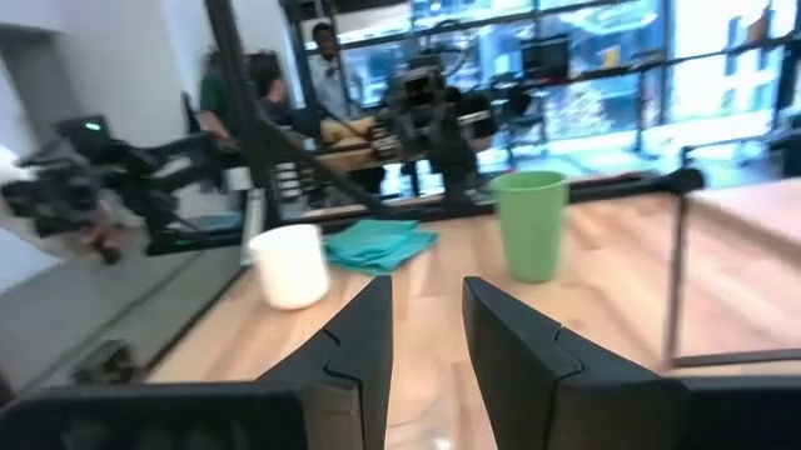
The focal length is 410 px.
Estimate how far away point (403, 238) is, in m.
0.670
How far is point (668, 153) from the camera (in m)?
4.139
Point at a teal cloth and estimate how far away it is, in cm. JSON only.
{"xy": [377, 244], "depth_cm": 66.7}
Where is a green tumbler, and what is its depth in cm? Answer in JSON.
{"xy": [530, 193], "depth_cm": 45.2}
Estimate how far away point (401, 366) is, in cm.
38.8
